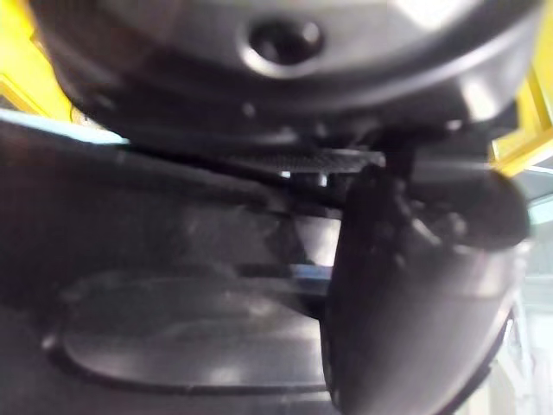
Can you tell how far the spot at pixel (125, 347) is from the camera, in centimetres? 7.8 cm
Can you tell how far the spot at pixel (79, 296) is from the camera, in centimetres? 7.4 cm
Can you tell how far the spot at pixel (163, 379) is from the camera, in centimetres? 8.2 cm
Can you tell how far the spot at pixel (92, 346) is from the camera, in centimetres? 7.5 cm
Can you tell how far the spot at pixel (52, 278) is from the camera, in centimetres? 7.4 cm
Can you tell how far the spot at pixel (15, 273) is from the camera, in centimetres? 7.6 cm
